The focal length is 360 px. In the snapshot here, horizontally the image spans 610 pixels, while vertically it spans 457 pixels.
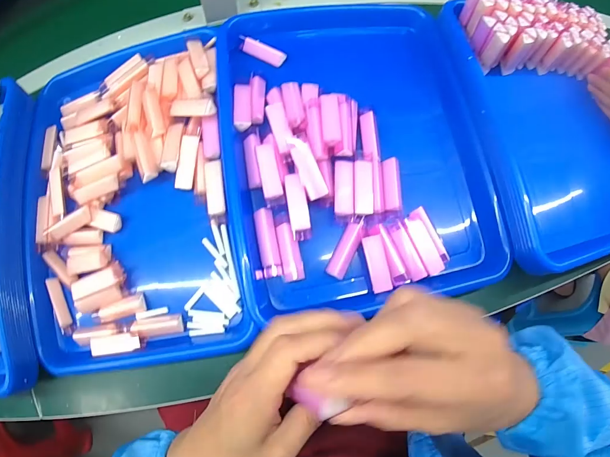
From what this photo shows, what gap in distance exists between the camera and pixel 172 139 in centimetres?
32.2

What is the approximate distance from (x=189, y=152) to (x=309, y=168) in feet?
0.377

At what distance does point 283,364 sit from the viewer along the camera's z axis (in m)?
0.185

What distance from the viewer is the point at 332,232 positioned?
320 millimetres

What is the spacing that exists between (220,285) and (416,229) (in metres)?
0.184

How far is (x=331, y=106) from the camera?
0.321 m

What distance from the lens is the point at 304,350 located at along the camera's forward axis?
0.188 m

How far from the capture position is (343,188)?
321mm

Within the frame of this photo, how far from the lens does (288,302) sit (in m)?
0.312

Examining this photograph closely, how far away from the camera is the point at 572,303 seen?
35.12 inches

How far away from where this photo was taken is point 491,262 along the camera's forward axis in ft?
1.047

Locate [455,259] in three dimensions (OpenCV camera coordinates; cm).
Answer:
(14.4, 3.0, 32.5)

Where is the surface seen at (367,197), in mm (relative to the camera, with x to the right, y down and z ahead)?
(56, -28, 319)

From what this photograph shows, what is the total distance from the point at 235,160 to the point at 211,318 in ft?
0.460

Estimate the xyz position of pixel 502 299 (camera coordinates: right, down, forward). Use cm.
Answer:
(20.2, 7.4, 32.9)
